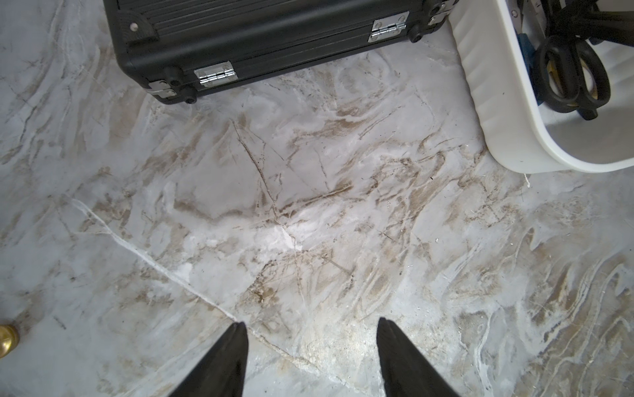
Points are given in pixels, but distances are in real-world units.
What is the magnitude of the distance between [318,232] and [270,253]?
0.165 ft

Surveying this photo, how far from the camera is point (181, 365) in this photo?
212mm

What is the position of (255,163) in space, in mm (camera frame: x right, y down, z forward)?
(-58, -38, 223)

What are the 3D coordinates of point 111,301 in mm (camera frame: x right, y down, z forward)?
(-196, 89, 215)

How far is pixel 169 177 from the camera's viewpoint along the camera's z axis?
0.728 feet

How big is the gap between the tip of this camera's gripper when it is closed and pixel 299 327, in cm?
13.5

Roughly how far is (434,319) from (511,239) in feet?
0.35

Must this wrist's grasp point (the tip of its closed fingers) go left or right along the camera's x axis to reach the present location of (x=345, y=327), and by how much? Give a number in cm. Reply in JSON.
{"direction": "right", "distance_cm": 3.0}

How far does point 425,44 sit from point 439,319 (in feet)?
0.85

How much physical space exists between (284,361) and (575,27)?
385 mm

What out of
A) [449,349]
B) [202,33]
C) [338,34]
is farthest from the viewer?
[449,349]

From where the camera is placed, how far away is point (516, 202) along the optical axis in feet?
0.73

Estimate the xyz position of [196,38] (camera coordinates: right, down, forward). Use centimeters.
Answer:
(-9.0, -11.9, 17.0)

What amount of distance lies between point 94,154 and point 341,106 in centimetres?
25.3

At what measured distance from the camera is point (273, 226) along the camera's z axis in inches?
8.65

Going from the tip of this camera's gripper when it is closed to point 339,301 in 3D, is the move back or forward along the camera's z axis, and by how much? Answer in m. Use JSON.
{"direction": "forward", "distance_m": 0.121}

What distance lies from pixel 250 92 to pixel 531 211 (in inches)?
11.99

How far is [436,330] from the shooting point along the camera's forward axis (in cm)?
21.4

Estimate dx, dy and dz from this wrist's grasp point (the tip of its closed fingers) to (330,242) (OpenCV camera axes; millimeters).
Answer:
(17, -15, 124)

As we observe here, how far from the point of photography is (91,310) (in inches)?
8.45

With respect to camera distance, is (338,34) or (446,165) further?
(446,165)

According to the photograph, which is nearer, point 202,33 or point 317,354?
point 202,33

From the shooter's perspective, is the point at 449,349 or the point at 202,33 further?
the point at 449,349

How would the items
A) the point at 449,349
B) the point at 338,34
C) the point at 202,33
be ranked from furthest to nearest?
1. the point at 449,349
2. the point at 338,34
3. the point at 202,33

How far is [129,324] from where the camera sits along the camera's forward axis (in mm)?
214

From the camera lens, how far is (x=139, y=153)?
0.732ft

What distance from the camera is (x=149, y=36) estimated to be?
165mm
